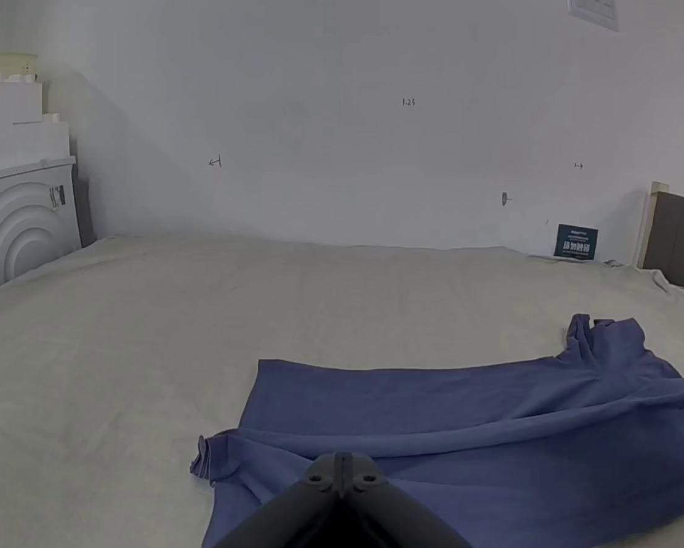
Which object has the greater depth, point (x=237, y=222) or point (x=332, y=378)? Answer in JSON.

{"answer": "point (x=237, y=222)"}

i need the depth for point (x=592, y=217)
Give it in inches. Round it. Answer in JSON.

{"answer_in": 41}

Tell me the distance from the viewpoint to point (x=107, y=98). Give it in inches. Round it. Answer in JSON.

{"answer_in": 42}

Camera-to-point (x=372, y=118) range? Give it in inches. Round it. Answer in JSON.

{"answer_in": 41}

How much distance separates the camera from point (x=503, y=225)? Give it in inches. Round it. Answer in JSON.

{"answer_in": 43}

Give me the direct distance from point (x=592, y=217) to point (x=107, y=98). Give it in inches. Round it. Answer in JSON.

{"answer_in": 74}

